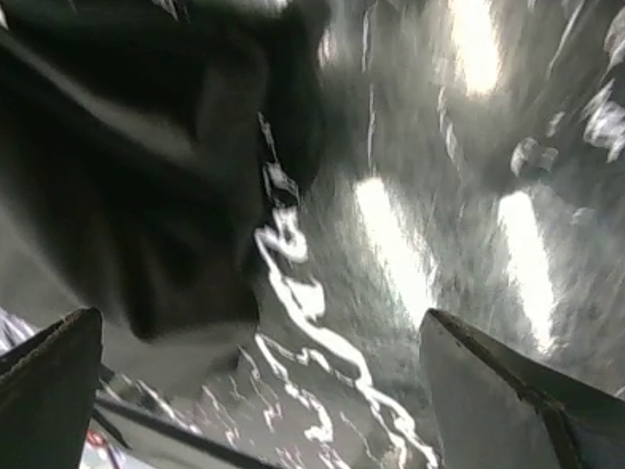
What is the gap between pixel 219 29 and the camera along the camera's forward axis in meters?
0.149

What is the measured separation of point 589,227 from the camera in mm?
141

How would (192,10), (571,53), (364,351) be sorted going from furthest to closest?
(364,351) → (192,10) → (571,53)

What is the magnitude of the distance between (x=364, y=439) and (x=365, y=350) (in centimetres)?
8.8

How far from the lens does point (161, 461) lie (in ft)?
1.988

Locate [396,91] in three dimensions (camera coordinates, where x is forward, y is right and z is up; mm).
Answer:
(138, 18, 31)

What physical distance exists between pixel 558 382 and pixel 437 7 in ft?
0.230

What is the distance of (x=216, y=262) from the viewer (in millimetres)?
196

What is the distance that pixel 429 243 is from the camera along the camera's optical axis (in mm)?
170

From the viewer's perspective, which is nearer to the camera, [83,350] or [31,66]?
[83,350]

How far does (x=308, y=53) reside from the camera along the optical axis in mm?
142

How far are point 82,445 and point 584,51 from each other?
0.408 ft

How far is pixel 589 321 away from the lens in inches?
6.44

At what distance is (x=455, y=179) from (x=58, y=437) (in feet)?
0.335

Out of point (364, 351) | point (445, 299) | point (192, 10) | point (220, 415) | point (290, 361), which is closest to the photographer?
point (192, 10)

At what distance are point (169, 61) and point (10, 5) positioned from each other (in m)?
0.044

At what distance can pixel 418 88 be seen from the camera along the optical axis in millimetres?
135

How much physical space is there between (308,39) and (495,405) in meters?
0.085

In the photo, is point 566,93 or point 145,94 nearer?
point 566,93

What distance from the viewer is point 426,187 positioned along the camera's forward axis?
156 millimetres

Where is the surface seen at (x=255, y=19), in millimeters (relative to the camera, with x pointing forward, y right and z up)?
(142, -13, 49)

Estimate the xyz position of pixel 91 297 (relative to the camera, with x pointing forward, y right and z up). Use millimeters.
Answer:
(179, -65, -18)

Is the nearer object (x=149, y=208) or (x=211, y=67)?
(x=211, y=67)
